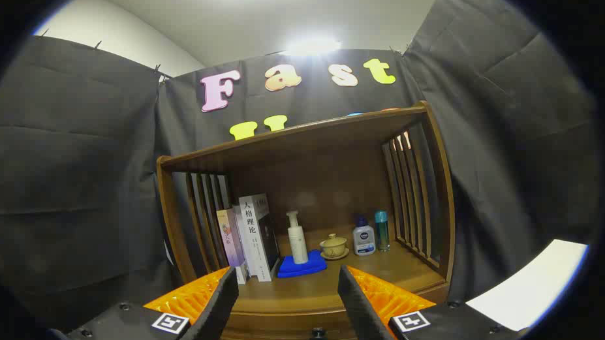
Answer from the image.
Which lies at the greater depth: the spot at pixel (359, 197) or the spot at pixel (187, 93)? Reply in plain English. I think the spot at pixel (187, 93).
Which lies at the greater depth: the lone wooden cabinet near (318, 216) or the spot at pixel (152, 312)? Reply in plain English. I think the lone wooden cabinet near (318, 216).
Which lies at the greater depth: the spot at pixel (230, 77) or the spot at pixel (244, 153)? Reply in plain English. I think the spot at pixel (230, 77).
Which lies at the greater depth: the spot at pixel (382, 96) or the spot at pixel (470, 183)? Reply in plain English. I think the spot at pixel (382, 96).
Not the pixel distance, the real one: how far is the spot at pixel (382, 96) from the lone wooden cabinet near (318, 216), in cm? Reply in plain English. 99.2 cm or so.
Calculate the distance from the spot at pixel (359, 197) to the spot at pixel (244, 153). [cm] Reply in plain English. My estimate is 40.2 cm.
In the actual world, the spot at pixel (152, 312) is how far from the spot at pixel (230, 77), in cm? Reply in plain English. I'd say 145.6 cm.
